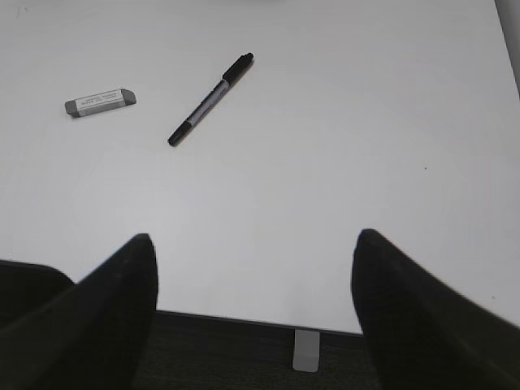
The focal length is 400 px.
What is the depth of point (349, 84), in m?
0.43
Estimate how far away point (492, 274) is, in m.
0.34
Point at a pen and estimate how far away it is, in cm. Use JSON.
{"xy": [210, 100], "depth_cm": 39.8}
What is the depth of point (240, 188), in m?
0.36
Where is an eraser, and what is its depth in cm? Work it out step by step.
Position in the image: (99, 102)
Edge pixels: (66, 111), (134, 94)
Size in pixels = √((134 - 66)² + (111 - 94)²) = 70 px
Physical size ≈ 6.5 cm
Depth = focal length × physical size / size in pixels = 400 × 6.5 / 70 = 37.1 cm
